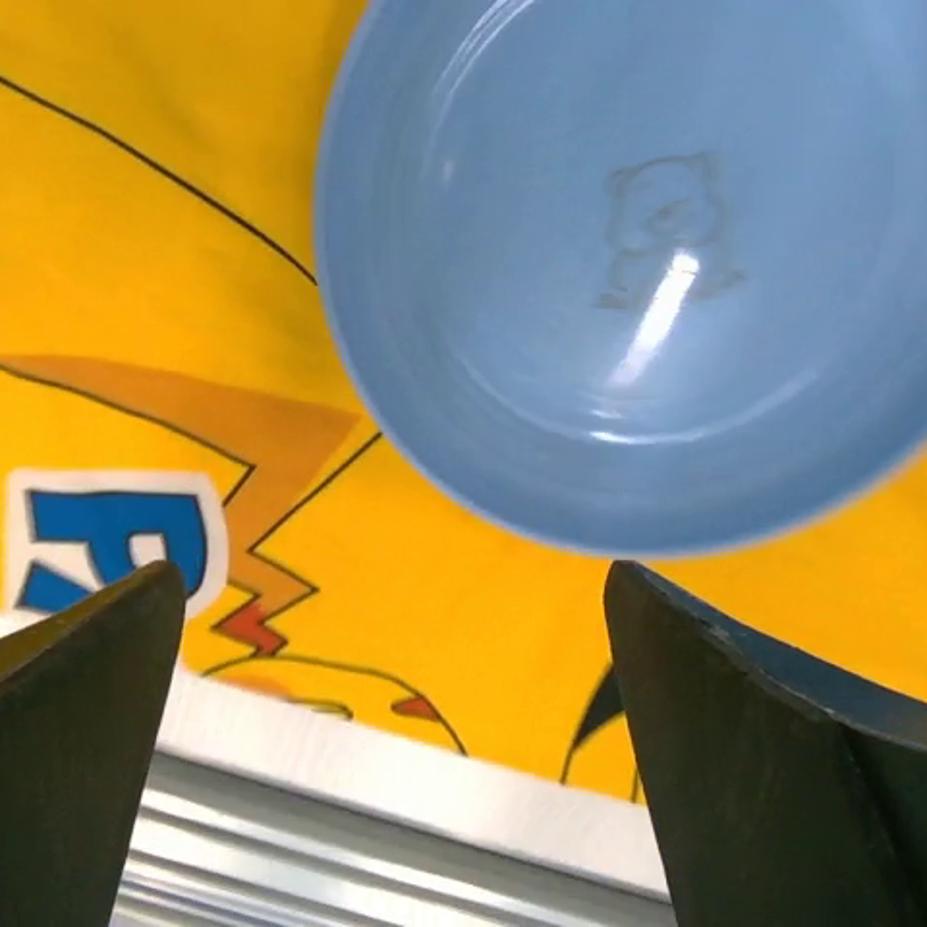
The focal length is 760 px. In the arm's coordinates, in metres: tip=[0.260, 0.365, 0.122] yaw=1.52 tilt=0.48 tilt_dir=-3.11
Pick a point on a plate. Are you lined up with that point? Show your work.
Plate: pixel (671, 261)
Going straight down, the gripper lands at: (409, 417)
Gap right in the picture: about 0.080 m
Gap up in the picture: about 0.046 m
Picture right, in the arm's axes = (cos(yaw), sin(yaw)) = (cos(1.52), sin(1.52)) = (0.051, 0.999)
Picture up, in the arm's axes = (-sin(yaw), cos(yaw)) = (-0.999, 0.051)
Move = gap right * picture right + gap up * picture up = 0.080 * (0.051, 0.999) + 0.046 * (-0.999, 0.051) = (-0.042, 0.082) m
Target = tip + move = (0.260, 0.365) + (-0.042, 0.082) = (0.218, 0.447) m
Distance to move = sqrt((-0.042)^2 + 0.082^2) = 0.092 m
Lined up (within 0.02 m)? 0.092 >= 0.02, so no
